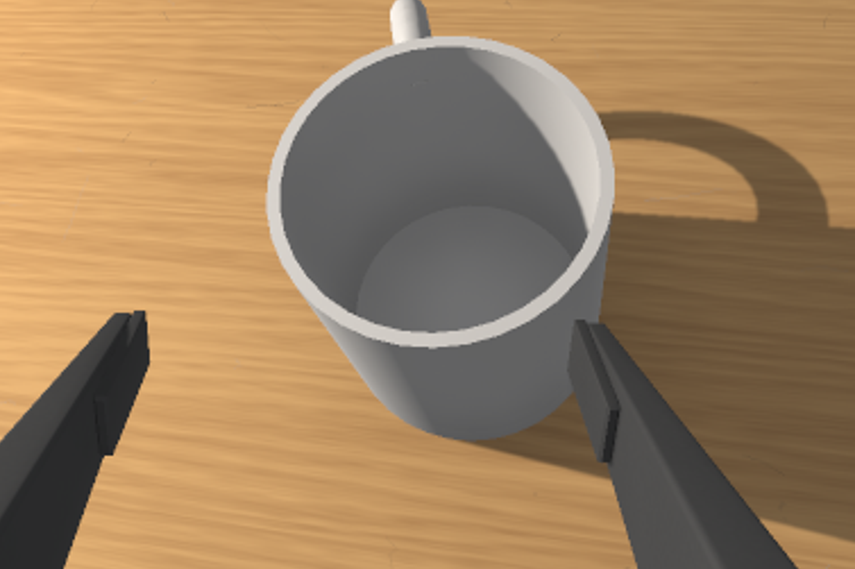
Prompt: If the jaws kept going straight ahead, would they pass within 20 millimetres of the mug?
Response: No.

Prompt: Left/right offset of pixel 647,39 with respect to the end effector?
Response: That's 96 millimetres right.

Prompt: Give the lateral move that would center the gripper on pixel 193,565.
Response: That's 50 millimetres left.

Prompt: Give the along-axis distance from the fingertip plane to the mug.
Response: 117 millimetres more.

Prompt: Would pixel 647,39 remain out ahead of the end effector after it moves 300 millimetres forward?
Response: No.

